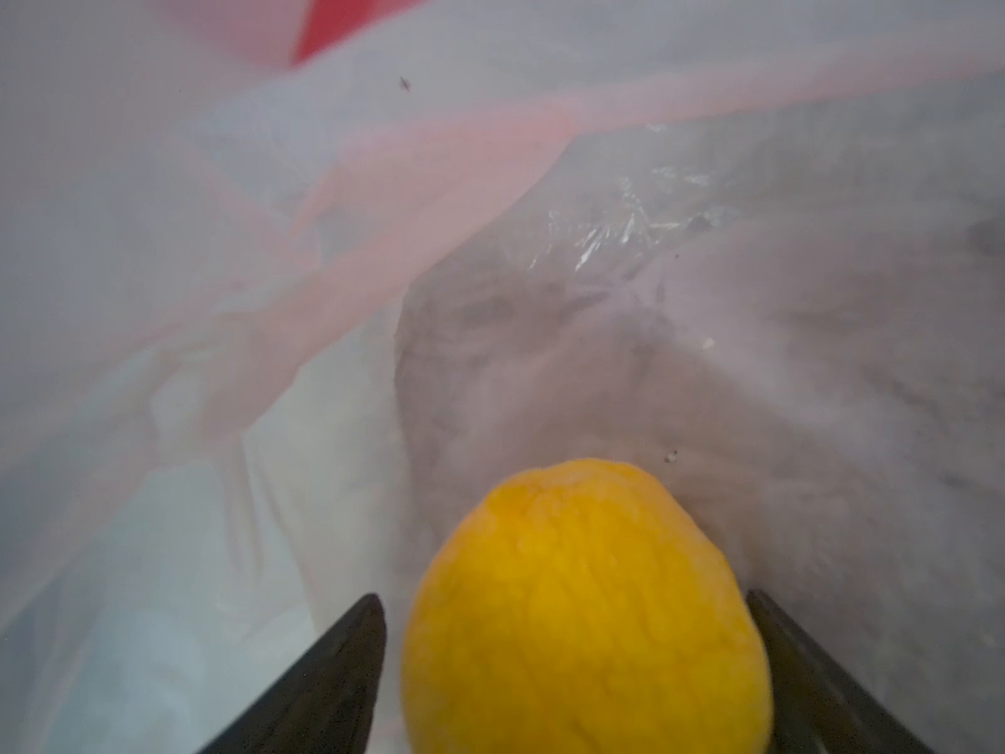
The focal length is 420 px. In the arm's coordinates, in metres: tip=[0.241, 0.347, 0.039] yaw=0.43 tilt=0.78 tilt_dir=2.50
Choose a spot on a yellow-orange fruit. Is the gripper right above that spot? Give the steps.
Yellow-orange fruit: at (582, 626)
Spot straight below the gripper: (558, 614)
Offset right in the picture ≈ 0.016 m
Offset up in the picture ≈ 0.007 m, after correcting for the viewing angle (in raw pixels, the point is below the landing spot)
Picture right, in the arm's axes = (cos(yaw), sin(yaw)) = (cos(0.43), sin(0.43)) = (0.909, 0.417)
Picture up, in the arm's axes = (-sin(yaw), cos(yaw)) = (-0.417, 0.909)
Move = offset right × picture right + offset up × picture up = 0.016 × (0.909, 0.417) + 0.007 × (-0.417, 0.909) = (0.012, 0.013) m
New position = tip + move = (0.241, 0.347) + (0.012, 0.013) = (0.253, 0.360) m
Length of the move = √(0.012² + 0.013²) = 0.018 m
Lined up (within 0.02 m)? 0.018 < 0.02, so yes
